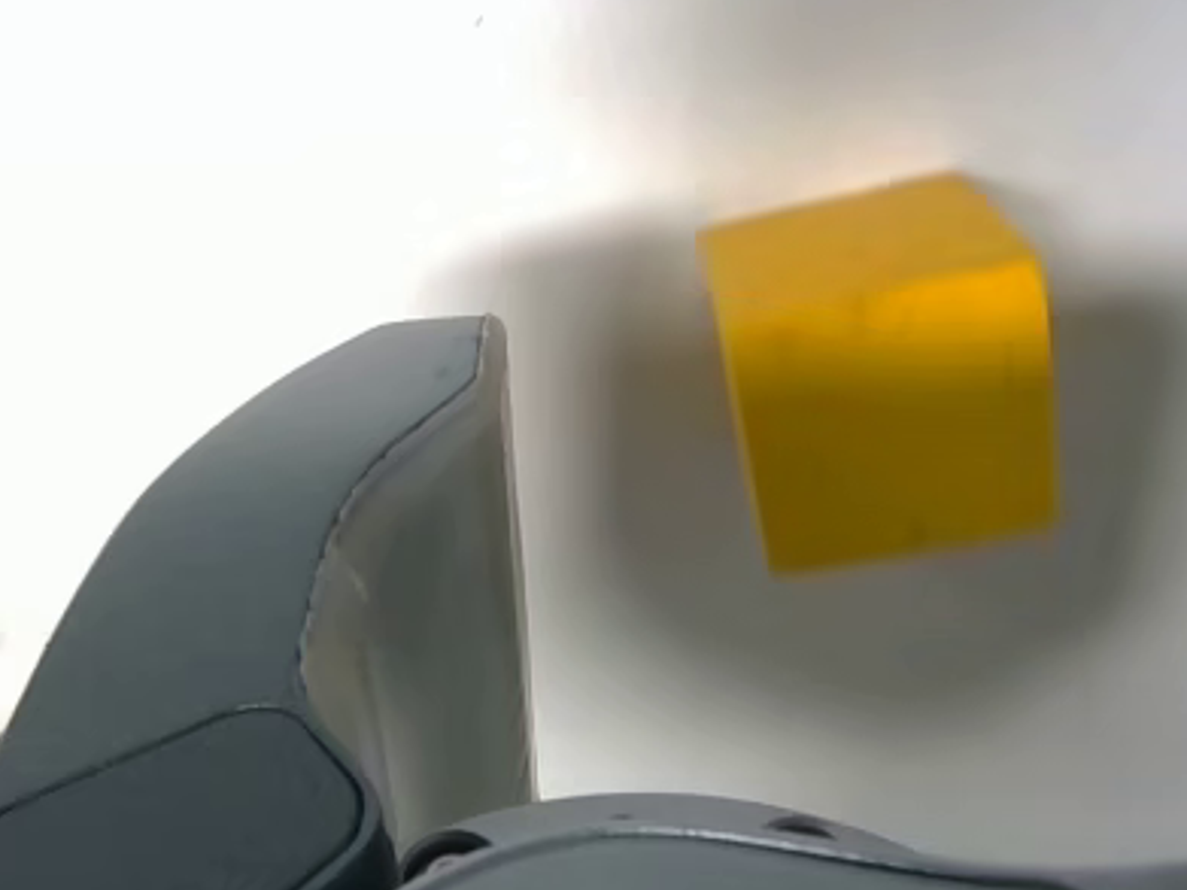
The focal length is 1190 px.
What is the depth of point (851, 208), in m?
0.18
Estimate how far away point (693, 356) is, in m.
0.20
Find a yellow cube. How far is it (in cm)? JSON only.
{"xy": [881, 317], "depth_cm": 15.1}
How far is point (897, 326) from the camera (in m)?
0.15
